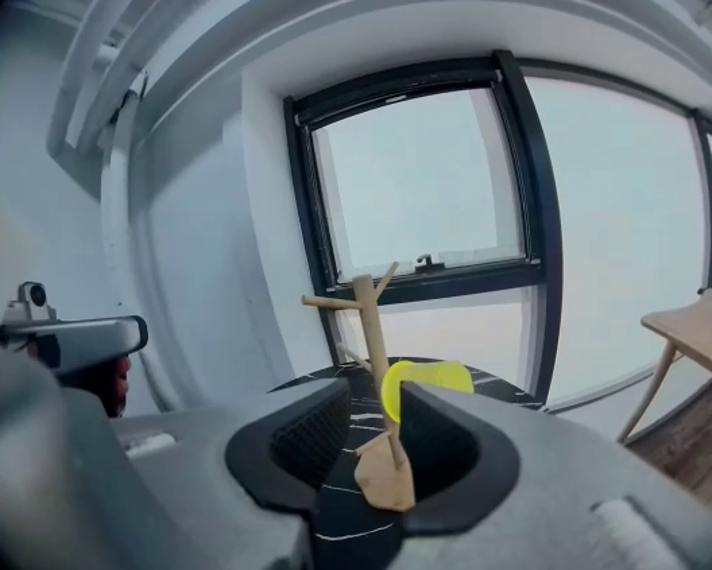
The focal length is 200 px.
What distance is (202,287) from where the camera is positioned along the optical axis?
0.691m

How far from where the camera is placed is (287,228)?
707 millimetres

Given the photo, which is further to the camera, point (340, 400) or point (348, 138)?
point (348, 138)

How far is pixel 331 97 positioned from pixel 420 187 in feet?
1.780

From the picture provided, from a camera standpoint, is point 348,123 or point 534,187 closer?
point 534,187

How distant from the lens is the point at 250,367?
70.4 centimetres

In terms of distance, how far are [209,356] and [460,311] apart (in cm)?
110.1

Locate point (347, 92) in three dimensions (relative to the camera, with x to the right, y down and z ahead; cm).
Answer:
(-5.3, -78.3, 63.8)

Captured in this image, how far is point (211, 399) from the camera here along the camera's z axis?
0.907 meters

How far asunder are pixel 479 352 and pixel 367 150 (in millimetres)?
1003

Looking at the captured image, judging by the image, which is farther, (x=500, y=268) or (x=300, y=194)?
(x=300, y=194)

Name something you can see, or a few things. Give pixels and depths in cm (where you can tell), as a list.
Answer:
- yellow cup [429,380]
- tree [370,321]: 21.3 cm

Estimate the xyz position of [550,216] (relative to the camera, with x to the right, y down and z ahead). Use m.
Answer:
(0.672, -0.238, 0.503)

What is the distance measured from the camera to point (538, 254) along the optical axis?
574mm

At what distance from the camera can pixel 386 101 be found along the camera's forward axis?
23.82 inches

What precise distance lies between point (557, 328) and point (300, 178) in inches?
46.74

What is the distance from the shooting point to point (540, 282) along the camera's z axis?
1.962 feet

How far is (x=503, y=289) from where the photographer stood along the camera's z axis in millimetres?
658
